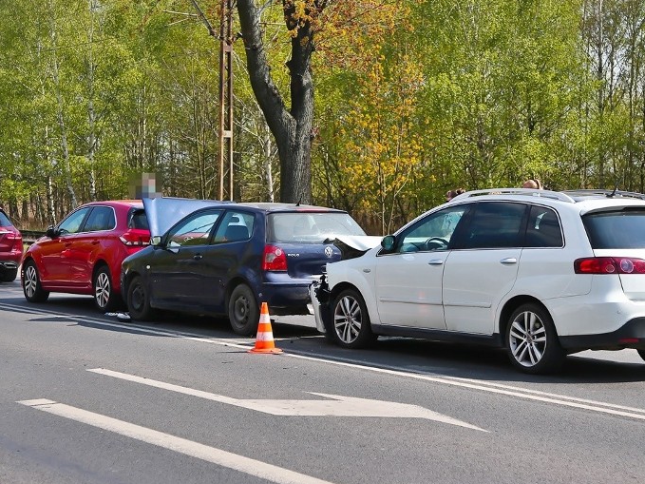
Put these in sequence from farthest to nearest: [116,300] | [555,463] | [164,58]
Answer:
[164,58]
[116,300]
[555,463]

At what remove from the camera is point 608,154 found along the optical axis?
4347cm

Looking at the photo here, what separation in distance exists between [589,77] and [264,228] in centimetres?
3153

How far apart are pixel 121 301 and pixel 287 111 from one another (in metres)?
7.18

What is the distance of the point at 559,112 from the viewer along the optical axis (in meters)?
40.9

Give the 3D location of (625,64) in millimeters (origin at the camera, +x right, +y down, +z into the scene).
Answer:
(13208, -7744, 46458)

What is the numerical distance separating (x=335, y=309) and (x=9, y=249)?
41.1 ft

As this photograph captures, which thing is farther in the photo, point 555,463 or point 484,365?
point 484,365

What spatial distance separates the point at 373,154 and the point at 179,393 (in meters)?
34.9

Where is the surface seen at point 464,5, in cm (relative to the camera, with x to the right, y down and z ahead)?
(558, -933, 4216)

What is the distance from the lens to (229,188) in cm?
3278

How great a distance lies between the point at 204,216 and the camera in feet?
46.4

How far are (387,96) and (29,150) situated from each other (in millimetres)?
20342

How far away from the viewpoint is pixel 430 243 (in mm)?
10692

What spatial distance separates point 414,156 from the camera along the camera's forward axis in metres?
42.8

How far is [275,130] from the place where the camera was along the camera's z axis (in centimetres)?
2177

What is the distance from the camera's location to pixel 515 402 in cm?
819

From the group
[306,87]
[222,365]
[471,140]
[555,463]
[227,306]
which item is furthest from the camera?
[471,140]

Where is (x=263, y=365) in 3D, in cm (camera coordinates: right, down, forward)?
(-56, 118, 1027)

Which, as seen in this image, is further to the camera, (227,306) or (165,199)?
(165,199)

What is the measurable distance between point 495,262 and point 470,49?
3314 centimetres

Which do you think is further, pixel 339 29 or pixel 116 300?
pixel 339 29

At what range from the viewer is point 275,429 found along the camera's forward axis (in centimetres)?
712
